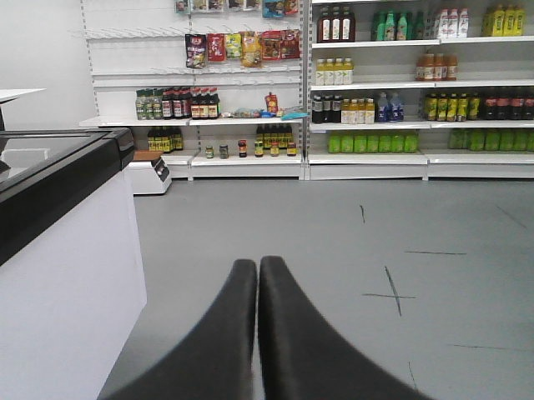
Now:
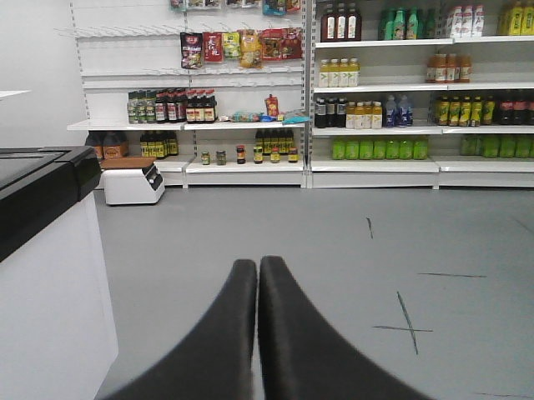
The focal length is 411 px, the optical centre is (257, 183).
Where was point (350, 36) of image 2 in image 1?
[344, 37]
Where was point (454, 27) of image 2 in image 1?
[441, 28]
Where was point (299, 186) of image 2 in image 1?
[298, 178]
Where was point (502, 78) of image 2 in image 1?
[487, 76]
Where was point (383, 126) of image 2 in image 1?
[375, 121]
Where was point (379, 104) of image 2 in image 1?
[371, 101]
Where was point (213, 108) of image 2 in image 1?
[216, 105]
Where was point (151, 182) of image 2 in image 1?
[159, 173]
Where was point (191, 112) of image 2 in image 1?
[196, 109]
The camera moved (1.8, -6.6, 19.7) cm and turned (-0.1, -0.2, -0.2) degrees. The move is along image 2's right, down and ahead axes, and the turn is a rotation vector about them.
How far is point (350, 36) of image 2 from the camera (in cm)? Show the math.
In image 1: (344, 37)
Lens distortion: small
Without the rotation = (344, 37) rotated by (0.1, 0.2, 0.2) degrees = (346, 36)
Shift in x = 346 - 350 = -4 px, too small to triangulate
Depth ≈ 276.4 cm
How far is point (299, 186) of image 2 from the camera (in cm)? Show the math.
In image 1: (298, 178)
Lens distortion: small
Without the rotation = (298, 178) rotated by (0.1, 0.2, 0.2) degrees = (299, 177)
Shift in y = 177 - 186 = -9 px, too small to triangulate
Depth ≈ 305.8 cm
